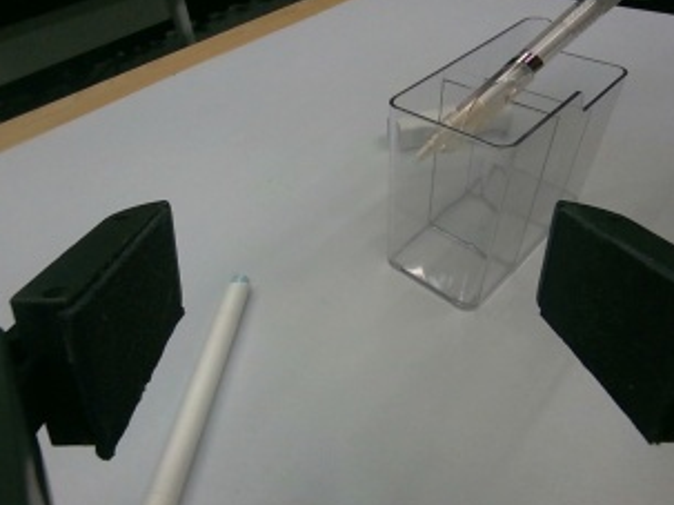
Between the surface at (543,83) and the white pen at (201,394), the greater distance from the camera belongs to the surface at (543,83).
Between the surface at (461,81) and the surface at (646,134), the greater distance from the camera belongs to the surface at (646,134).
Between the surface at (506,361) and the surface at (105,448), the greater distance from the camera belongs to the surface at (506,361).
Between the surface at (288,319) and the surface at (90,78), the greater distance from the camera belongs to the surface at (90,78).
